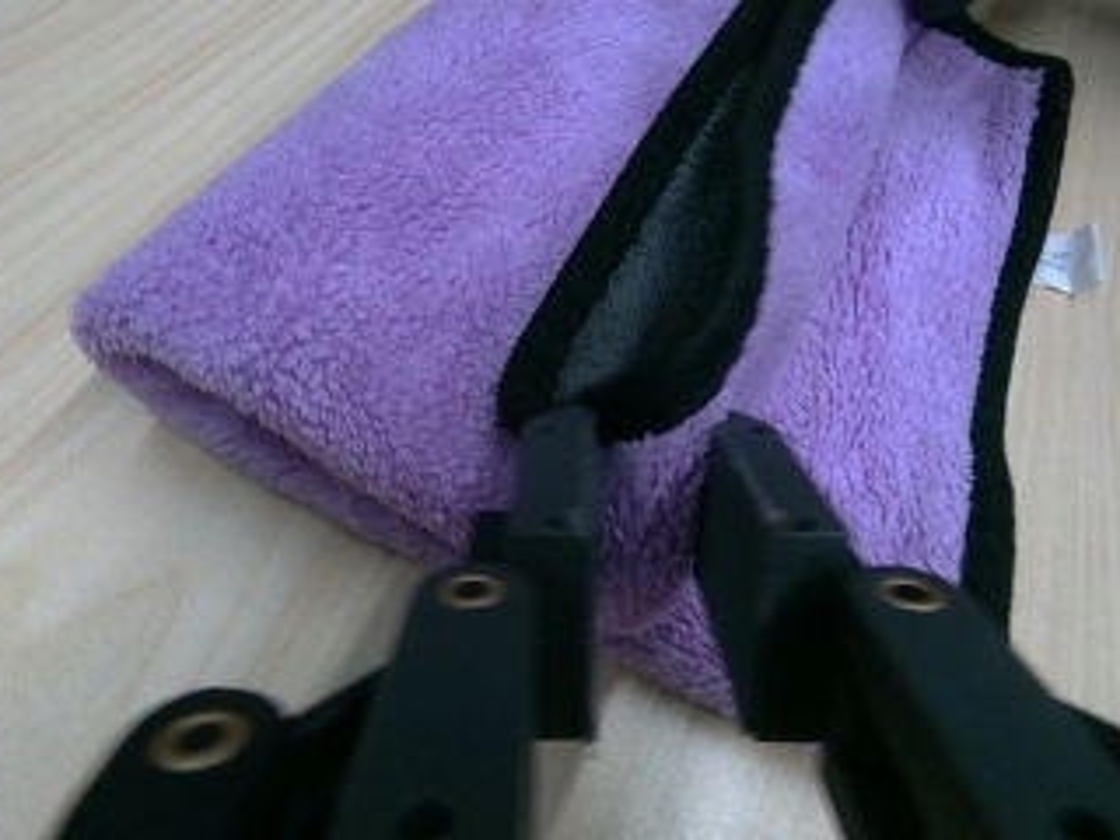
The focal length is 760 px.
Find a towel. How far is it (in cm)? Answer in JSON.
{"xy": [663, 211], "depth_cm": 12.6}
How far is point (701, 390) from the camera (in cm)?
9.9
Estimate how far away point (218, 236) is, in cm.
13.0
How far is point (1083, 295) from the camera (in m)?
0.195
